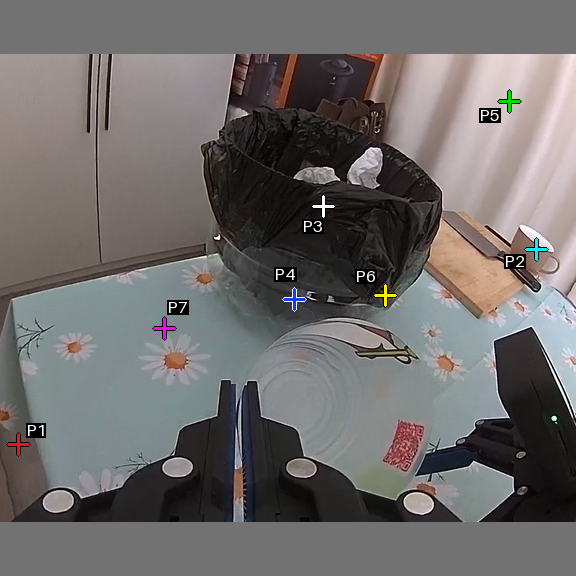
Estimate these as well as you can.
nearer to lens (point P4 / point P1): point P4
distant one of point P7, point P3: point P7
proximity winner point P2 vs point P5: point P2
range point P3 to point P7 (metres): 0.209
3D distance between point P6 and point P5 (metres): 1.040
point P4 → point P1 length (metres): 0.993
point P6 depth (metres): 0.357
